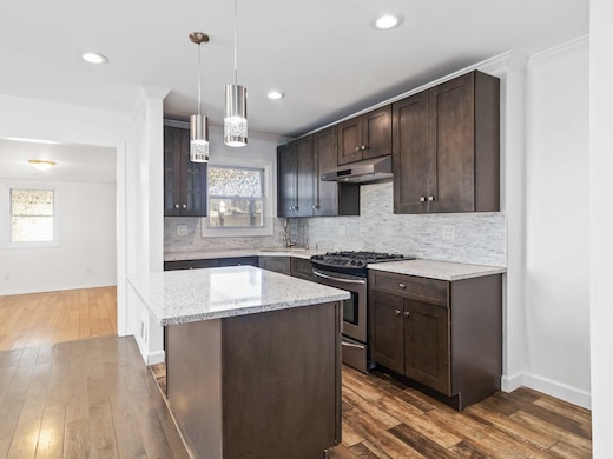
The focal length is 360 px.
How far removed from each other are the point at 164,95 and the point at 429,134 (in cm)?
231

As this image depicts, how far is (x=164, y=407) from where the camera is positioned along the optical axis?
8.15 ft

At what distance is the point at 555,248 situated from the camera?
2610 millimetres

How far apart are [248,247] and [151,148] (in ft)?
6.38

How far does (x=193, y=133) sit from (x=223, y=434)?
160 cm

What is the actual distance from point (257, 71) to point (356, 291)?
1979 mm

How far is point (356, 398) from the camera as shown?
2.63 meters

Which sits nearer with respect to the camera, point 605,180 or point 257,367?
point 605,180

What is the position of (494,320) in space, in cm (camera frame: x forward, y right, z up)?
(272, 138, -67)

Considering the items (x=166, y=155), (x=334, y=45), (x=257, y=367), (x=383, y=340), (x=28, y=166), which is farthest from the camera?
(x=28, y=166)

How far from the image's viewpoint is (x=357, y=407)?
2.49 m

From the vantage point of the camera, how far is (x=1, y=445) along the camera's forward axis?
204 centimetres

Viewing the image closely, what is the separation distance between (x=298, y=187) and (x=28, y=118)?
284 cm

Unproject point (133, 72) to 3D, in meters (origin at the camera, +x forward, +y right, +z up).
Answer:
(2.84, -1.37, 1.24)

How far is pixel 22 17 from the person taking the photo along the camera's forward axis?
2.06m

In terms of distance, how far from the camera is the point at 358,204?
4108mm

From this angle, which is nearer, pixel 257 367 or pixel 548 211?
pixel 257 367

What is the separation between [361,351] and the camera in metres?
3.08

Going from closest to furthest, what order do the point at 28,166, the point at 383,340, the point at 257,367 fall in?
1. the point at 257,367
2. the point at 383,340
3. the point at 28,166

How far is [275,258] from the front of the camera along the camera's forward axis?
166 inches

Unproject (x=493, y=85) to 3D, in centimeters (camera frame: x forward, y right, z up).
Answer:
(267, 135, 104)

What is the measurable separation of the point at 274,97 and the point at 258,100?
0.18 metres
